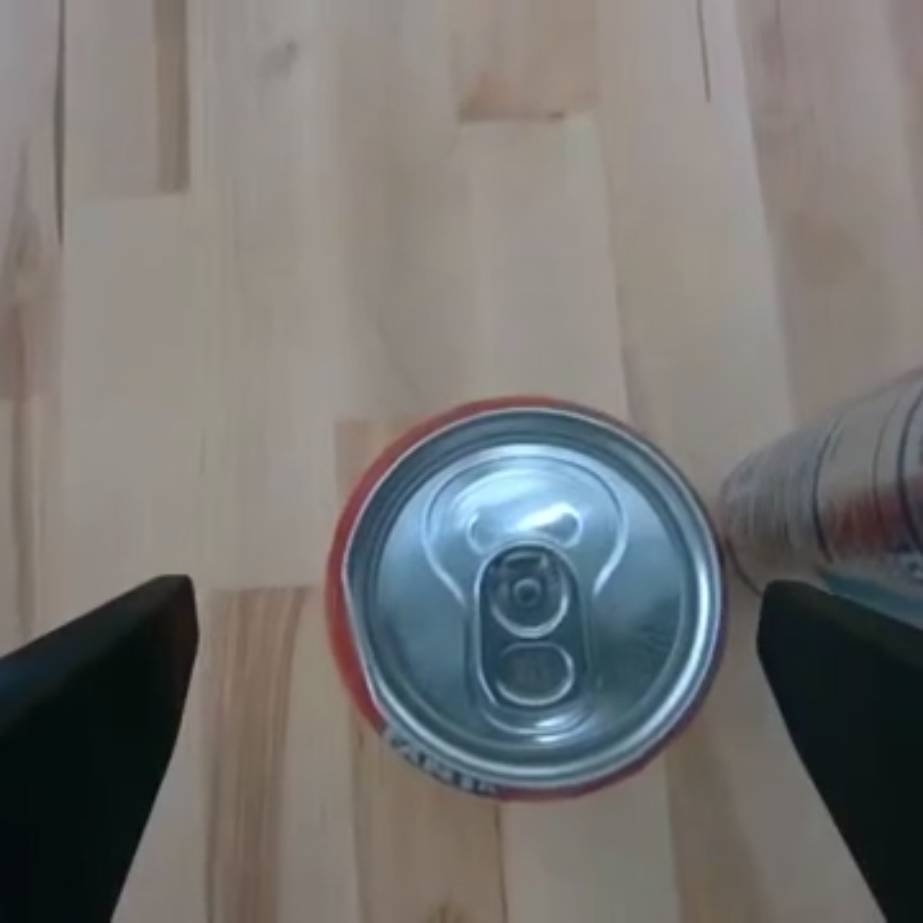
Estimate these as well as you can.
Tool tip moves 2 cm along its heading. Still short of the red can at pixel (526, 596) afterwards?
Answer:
no
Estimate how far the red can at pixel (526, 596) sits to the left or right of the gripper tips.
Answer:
right: 0.7 cm
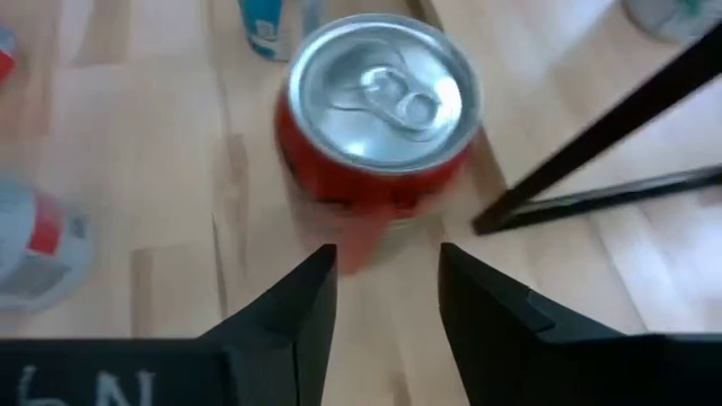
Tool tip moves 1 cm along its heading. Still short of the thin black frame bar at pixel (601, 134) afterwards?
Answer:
yes
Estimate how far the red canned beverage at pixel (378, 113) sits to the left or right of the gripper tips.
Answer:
left: 0.5 cm
